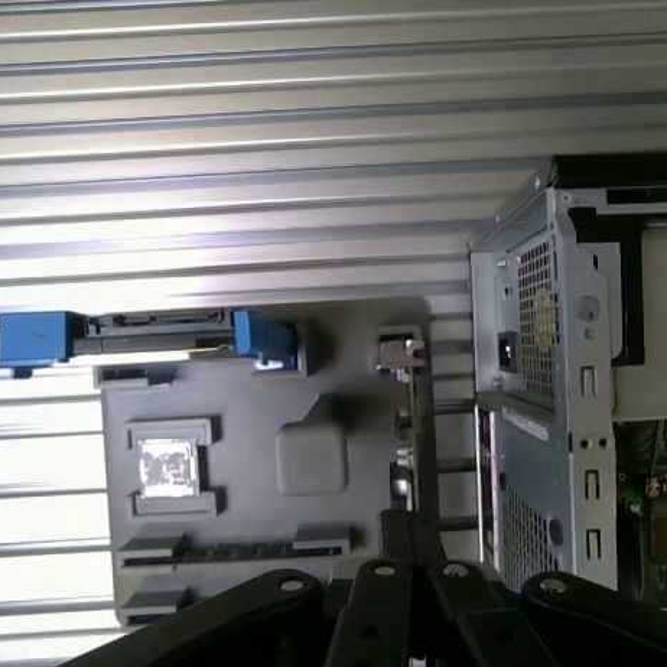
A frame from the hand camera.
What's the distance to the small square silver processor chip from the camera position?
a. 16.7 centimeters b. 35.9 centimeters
b.
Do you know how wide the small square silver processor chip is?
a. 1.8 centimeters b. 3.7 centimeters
b.
